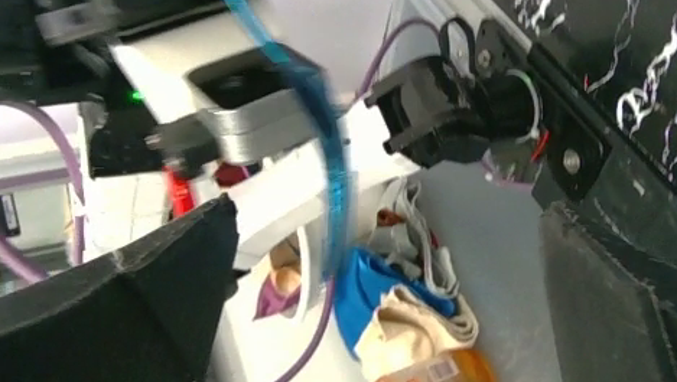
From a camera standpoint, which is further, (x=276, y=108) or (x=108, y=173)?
(x=108, y=173)

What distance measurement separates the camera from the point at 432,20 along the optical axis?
0.705 meters

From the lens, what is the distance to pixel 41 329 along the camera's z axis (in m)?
0.079

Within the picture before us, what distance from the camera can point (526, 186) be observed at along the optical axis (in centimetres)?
59.8

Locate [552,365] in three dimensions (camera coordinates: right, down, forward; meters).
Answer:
(0.215, 0.175, 0.621)

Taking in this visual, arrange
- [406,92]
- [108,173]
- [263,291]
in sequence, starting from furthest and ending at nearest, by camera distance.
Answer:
1. [263,291]
2. [406,92]
3. [108,173]

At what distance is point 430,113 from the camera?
1.587 feet

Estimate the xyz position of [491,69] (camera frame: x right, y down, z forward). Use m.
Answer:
(0.153, -0.121, 0.605)

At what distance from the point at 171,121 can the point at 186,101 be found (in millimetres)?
11

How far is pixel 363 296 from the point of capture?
81.0cm

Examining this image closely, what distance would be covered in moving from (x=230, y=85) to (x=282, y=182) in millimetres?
305

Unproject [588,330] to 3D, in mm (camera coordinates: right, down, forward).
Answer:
(42, 24, 104)

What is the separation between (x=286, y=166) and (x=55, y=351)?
1.504 ft

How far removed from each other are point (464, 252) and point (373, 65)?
28.5cm

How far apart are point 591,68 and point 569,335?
41.5 cm

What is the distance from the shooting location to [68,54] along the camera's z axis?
323 mm

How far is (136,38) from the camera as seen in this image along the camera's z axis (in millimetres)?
229

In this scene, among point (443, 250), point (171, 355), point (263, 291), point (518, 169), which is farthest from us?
point (263, 291)

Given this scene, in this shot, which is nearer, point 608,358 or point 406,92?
point 608,358

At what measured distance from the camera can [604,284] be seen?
9.5 cm

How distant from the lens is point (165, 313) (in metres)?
0.110

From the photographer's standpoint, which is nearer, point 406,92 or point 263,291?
point 406,92
